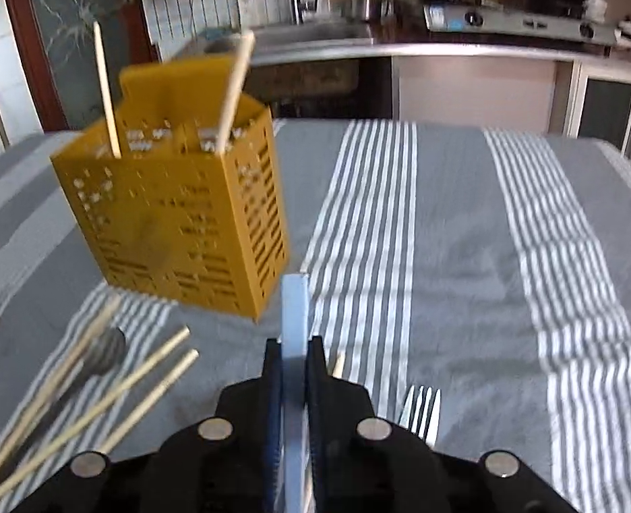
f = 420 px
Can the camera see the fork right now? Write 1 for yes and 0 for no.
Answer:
1
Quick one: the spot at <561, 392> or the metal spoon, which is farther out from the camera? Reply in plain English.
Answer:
When the metal spoon and the spot at <561, 392> are compared by camera distance, the farther is the metal spoon.
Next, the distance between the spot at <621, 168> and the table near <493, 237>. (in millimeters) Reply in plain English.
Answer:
Taking depth into account, the spot at <621, 168> and the table near <493, 237> are 262mm apart.
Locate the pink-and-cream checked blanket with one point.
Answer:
This photo doesn't show any pink-and-cream checked blanket.
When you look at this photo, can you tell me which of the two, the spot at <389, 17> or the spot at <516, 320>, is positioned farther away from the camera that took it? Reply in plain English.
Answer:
Comparing the spot at <389, 17> with the spot at <516, 320>, the object at greater depth is the spot at <389, 17>.
